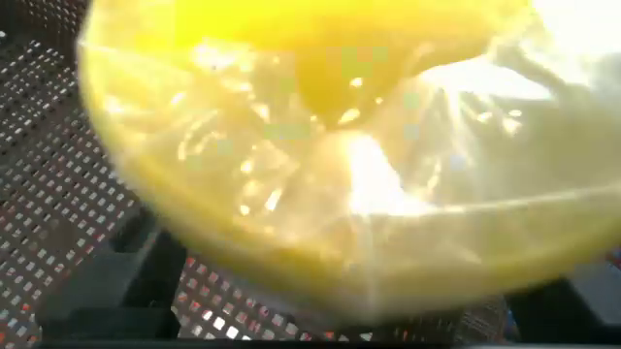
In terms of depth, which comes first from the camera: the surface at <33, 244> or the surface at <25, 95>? That would be the surface at <33, 244>.
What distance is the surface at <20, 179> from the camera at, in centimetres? Estimated at 27.0 cm.
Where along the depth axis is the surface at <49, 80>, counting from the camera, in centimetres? 32.8 cm from the camera.
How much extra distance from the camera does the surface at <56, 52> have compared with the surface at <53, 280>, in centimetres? Around 10.1 cm deeper.
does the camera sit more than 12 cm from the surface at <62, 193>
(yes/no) yes
